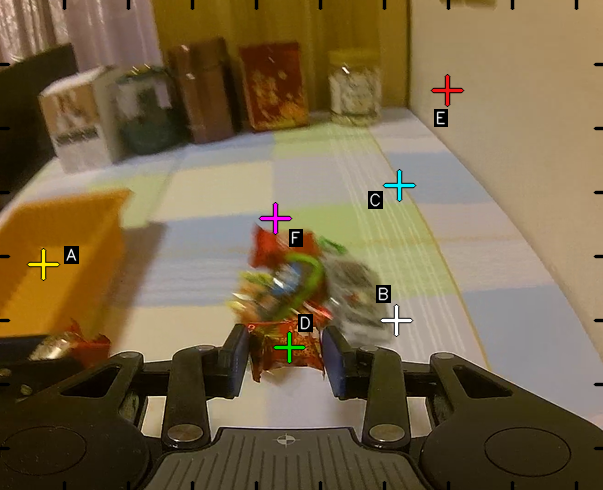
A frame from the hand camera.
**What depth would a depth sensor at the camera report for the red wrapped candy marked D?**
13.3 cm

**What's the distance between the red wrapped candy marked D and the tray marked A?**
41.2 cm

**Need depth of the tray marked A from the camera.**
36.6 cm

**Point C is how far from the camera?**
44.2 cm

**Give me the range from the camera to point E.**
49.9 cm

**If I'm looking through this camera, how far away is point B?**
27.6 cm

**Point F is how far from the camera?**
40.1 cm

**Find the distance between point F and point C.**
17.4 cm

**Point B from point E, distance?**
42.4 cm

